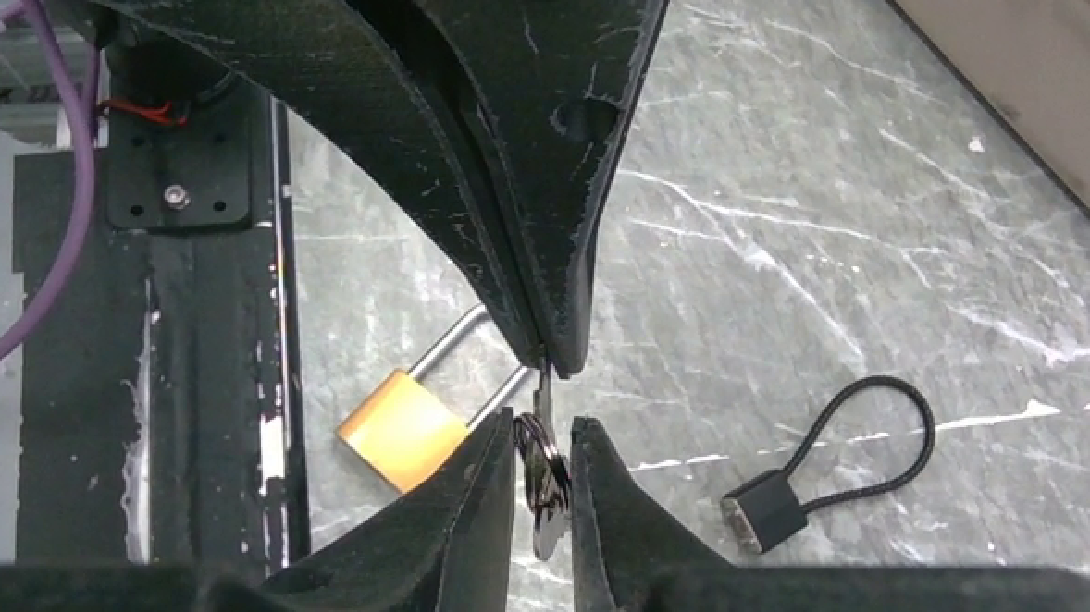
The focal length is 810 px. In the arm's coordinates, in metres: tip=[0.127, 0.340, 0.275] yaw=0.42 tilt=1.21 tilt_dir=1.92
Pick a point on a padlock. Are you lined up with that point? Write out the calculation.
Padlock: pixel (402, 429)
Where the gripper would land if lowered straight down: (475, 543)
Offset right in the image ≈ -0.038 m
Offset up in the image ≈ 0.052 m
Image right, in the arm's axes = (cos(yaw), sin(yaw)) = (cos(0.42), sin(0.42)) = (0.913, 0.408)
Image up, in the arm's axes = (-sin(yaw), cos(yaw)) = (-0.408, 0.913)
Move = offset right × image right + offset up × image up = -0.038 × (0.913, 0.408) + 0.052 × (-0.408, 0.913) = (-0.056, 0.032) m
Target = tip + move = (0.127, 0.340) + (-0.056, 0.032) = (0.071, 0.372) m
Length of the move = √((-0.056)² + 0.032²) = 0.064 m
Lined up (within 0.02 m)? 0.064 ≥ 0.02, so no
